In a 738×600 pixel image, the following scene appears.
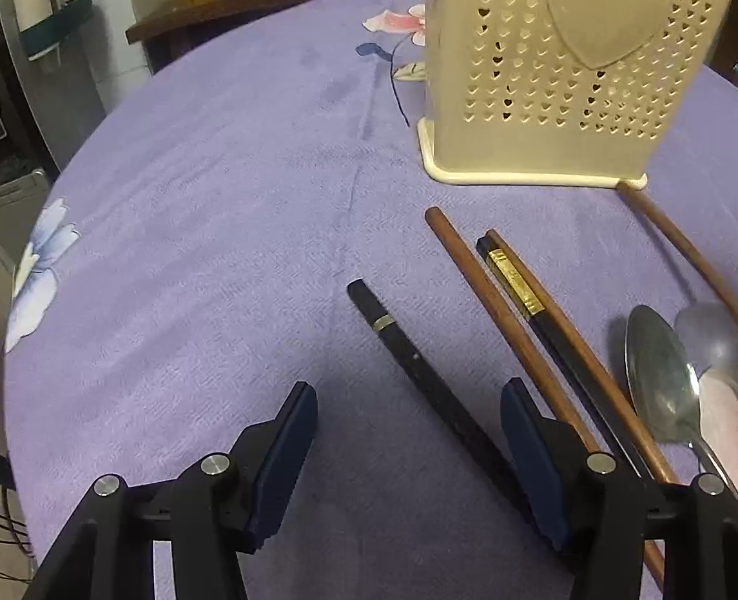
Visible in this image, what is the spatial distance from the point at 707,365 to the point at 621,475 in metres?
0.110

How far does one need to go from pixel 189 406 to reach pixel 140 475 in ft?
0.110

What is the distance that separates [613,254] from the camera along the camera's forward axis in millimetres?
156

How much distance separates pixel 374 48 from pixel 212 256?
234 millimetres

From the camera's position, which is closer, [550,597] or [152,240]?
[550,597]

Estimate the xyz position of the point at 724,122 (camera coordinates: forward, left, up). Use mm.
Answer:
(234, -336, 170)

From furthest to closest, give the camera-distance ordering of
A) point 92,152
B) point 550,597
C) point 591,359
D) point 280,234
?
point 92,152 > point 280,234 > point 591,359 > point 550,597

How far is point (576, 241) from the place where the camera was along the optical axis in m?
0.161

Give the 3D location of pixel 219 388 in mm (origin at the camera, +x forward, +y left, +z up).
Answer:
(133, 54, -32)

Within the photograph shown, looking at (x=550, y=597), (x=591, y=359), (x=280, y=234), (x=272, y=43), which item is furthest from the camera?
(x=272, y=43)

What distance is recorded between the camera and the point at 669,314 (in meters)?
0.136

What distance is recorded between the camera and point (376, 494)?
11.1cm

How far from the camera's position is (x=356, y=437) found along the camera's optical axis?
0.122 metres

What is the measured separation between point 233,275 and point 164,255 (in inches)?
1.66

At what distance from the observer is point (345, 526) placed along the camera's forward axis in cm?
10.6

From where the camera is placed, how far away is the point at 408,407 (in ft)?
0.414

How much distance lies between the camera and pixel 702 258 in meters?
0.145

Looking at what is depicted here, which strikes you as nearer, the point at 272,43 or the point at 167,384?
the point at 167,384

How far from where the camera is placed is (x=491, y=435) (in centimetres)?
11.9

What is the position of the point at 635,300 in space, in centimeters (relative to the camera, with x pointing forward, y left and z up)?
(14.2, -11.3, -0.1)

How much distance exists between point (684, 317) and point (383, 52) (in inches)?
11.25

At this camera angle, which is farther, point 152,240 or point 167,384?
point 152,240

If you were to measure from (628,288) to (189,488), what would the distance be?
17.4 cm
